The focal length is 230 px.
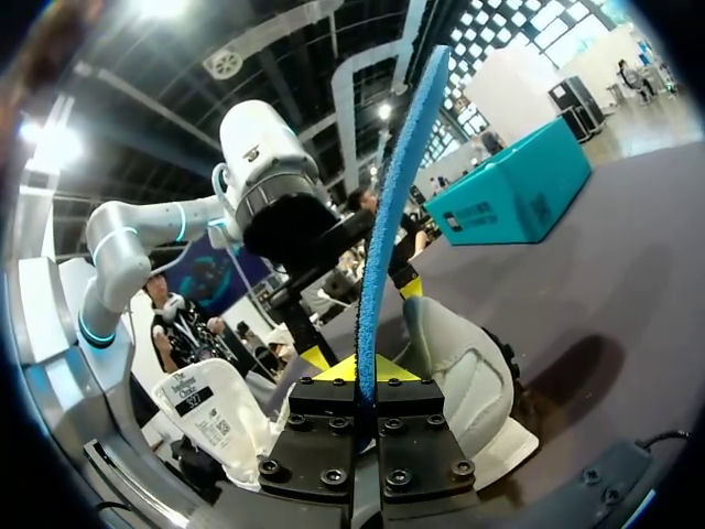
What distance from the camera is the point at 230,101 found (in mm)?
3389

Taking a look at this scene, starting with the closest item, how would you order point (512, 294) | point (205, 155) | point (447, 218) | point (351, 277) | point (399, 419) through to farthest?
point (399, 419) → point (512, 294) → point (447, 218) → point (351, 277) → point (205, 155)

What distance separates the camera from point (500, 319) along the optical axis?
0.770 feet

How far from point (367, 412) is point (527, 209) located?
1.158ft

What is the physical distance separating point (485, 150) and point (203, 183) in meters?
7.816

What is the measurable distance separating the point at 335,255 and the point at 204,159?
6143mm

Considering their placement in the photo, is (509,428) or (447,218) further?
(447,218)

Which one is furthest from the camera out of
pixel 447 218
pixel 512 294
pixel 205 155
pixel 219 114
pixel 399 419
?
pixel 205 155

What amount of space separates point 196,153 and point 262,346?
466.2 centimetres

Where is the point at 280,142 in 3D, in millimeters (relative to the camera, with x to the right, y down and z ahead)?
(-94, -138, 209)

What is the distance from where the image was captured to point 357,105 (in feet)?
18.127

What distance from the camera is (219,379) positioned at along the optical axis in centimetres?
13.3

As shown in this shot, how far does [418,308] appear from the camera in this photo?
0.125 m

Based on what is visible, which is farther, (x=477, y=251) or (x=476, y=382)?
(x=477, y=251)

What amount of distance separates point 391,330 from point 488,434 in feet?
1.131

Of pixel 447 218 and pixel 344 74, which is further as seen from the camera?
pixel 344 74

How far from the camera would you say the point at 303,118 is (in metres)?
5.089

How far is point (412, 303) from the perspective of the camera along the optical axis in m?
0.129

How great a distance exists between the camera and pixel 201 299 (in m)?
1.537

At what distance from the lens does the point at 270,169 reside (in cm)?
20.1

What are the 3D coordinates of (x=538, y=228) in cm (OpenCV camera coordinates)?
(26.8, -6.7, 28.9)

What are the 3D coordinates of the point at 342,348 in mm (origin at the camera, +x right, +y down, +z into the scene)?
(-61, 183, 521)

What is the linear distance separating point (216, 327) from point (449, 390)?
1.516 m
